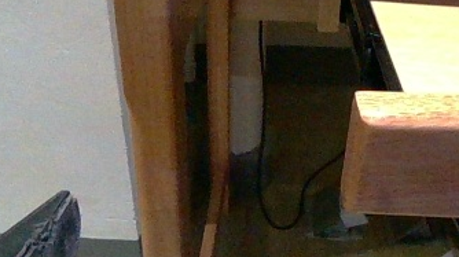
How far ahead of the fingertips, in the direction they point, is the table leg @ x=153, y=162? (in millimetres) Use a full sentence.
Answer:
Along the gripper's pointing direction, the table leg @ x=153, y=162 lies ahead of the fingertips by 271 millimeters.
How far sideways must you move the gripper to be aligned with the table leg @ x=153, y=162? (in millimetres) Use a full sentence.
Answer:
Measured left/right from the fingertips, the table leg @ x=153, y=162 sits 82 millimeters left.
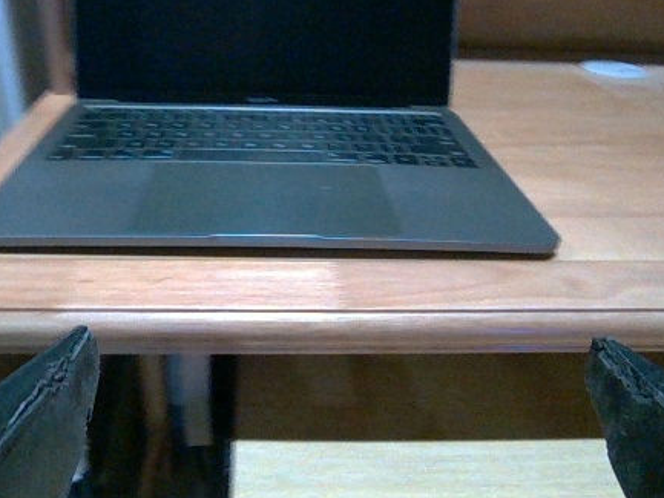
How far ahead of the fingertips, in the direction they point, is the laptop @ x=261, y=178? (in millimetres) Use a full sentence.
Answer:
Along the gripper's pointing direction, the laptop @ x=261, y=178 lies ahead of the fingertips by 258 millimeters.
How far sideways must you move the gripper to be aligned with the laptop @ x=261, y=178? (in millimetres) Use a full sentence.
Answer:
Measured left/right from the fingertips, the laptop @ x=261, y=178 sits 25 millimeters left.
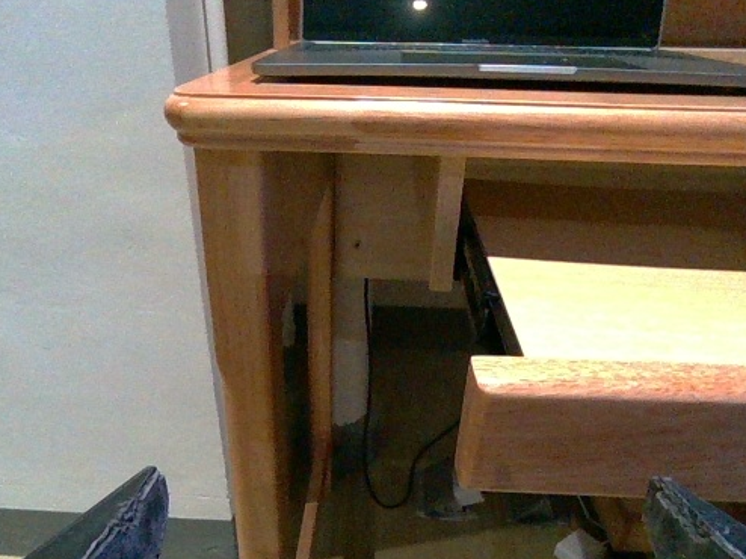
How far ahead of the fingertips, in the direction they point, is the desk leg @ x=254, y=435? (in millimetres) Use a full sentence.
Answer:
Along the gripper's pointing direction, the desk leg @ x=254, y=435 lies ahead of the fingertips by 271 millimeters.
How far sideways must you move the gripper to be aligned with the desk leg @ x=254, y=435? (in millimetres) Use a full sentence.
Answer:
Measured left/right from the fingertips, the desk leg @ x=254, y=435 sits 77 millimeters left.
